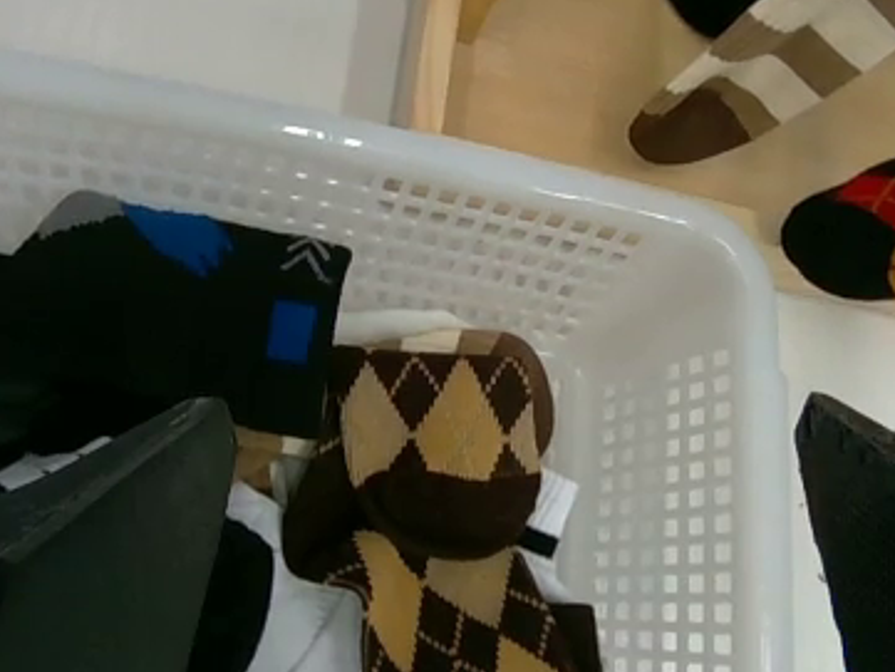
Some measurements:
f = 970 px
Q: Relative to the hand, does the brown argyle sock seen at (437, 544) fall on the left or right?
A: left
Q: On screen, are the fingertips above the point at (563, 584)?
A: yes
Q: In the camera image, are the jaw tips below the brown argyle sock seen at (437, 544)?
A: no
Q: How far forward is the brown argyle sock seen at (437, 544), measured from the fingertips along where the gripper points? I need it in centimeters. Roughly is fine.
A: 8
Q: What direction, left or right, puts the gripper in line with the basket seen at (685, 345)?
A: right
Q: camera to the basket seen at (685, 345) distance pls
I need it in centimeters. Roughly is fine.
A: 38
